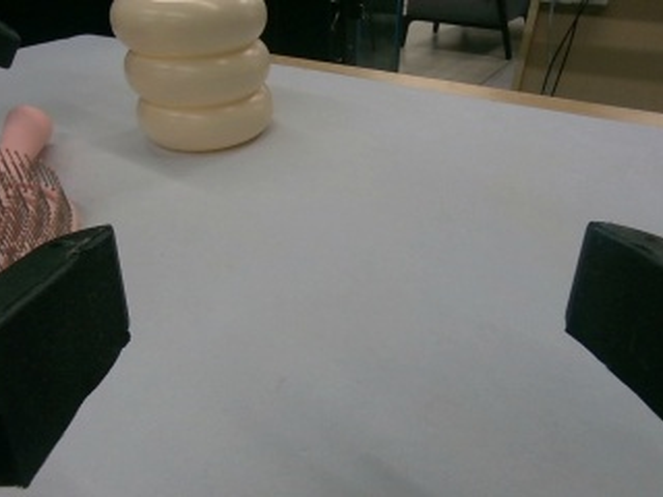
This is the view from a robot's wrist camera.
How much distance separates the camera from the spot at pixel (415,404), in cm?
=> About 15.5 centimeters from the camera.
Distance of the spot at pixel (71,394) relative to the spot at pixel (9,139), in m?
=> 0.296 meters
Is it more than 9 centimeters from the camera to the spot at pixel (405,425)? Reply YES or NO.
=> YES
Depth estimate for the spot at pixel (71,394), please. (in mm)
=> Depth: 71 millimeters.
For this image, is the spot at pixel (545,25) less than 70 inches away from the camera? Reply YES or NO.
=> YES
